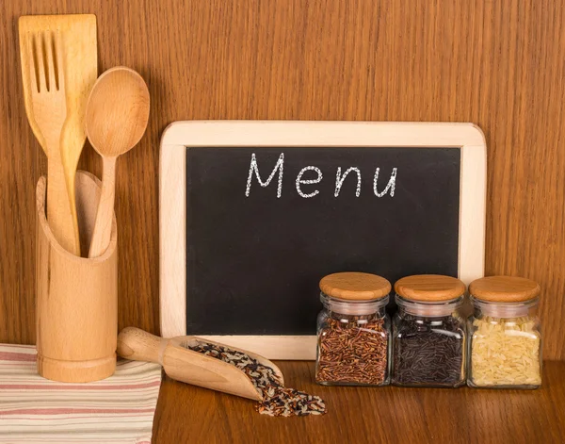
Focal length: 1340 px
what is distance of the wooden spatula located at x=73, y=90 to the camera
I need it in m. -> 1.03
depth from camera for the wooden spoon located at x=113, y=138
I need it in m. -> 1.02
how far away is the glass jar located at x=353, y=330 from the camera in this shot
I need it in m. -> 1.01
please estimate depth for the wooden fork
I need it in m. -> 1.03
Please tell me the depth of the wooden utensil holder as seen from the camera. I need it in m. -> 1.00
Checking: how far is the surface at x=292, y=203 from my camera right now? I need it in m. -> 1.07
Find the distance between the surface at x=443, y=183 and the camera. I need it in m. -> 1.06
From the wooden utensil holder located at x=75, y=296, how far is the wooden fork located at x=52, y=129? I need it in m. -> 0.13
